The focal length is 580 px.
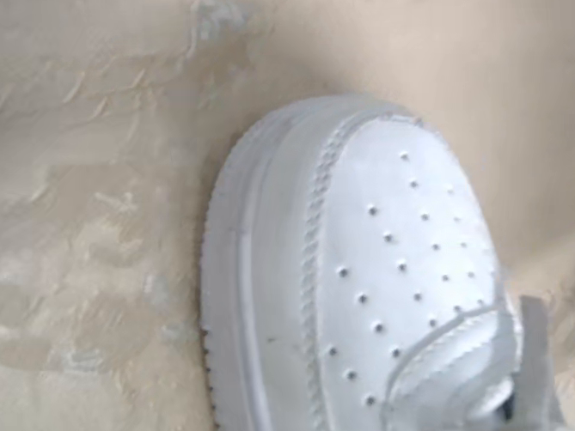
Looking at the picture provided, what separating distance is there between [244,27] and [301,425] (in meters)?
0.116

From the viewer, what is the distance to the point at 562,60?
277mm

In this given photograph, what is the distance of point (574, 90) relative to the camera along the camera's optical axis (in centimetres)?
27.9

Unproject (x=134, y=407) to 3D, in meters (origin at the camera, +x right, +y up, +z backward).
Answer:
(-0.036, -0.047, -0.176)

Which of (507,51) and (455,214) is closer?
(455,214)

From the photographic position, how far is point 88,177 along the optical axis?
0.570 feet

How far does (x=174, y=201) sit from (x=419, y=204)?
0.235 feet

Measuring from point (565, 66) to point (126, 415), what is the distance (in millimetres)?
244

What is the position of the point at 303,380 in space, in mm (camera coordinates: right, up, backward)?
(6, -37, -147)

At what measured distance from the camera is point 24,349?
0.545 ft

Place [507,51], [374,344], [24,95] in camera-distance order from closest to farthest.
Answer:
1. [374,344]
2. [24,95]
3. [507,51]

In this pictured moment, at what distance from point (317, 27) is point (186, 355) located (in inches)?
4.27

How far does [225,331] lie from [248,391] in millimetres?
16

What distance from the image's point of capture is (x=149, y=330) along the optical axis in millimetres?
178

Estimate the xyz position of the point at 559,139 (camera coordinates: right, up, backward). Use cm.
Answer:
(13.7, 3.6, -27.0)

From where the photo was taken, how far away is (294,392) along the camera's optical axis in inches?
5.88

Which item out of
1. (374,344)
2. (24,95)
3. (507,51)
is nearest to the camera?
(374,344)

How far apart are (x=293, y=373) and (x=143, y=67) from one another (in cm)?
9.1

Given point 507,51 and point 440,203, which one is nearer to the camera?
point 440,203

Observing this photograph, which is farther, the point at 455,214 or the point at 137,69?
the point at 137,69

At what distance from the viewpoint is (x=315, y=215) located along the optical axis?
149mm

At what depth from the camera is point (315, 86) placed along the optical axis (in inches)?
8.11

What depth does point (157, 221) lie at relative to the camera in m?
0.181
